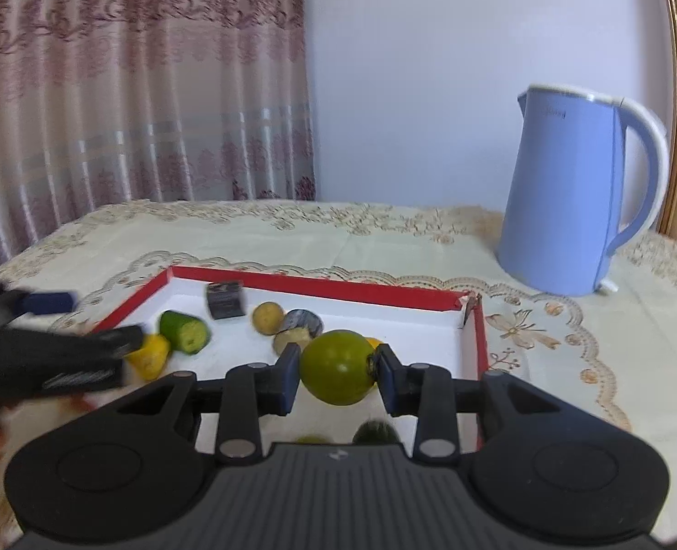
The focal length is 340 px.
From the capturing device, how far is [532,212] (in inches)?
13.13

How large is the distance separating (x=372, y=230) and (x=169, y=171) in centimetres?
80.3

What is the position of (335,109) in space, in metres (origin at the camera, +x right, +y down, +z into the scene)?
(-0.009, -0.622, 1.180)

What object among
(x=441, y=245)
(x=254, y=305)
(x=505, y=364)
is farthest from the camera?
(x=441, y=245)

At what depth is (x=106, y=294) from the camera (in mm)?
363

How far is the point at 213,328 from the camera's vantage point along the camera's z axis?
30.3 centimetres

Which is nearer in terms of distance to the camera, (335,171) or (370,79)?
(370,79)

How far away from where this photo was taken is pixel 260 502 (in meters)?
0.043

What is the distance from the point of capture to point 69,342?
13.5 cm

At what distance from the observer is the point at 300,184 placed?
139.4 cm

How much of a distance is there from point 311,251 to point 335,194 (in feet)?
3.145

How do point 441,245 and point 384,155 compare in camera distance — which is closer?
point 441,245

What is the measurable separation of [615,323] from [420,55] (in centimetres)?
98.6

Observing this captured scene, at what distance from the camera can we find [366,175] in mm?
1230

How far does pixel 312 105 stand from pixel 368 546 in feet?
4.585

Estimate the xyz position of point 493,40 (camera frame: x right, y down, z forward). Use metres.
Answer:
(0.454, -0.680, 0.741)

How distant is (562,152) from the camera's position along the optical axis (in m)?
0.283

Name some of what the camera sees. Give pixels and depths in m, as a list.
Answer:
- blue electric kettle (570, 192): 0.292 m
- green round fruit (336, 370): 0.125 m
- tray (480, 343): 0.230 m
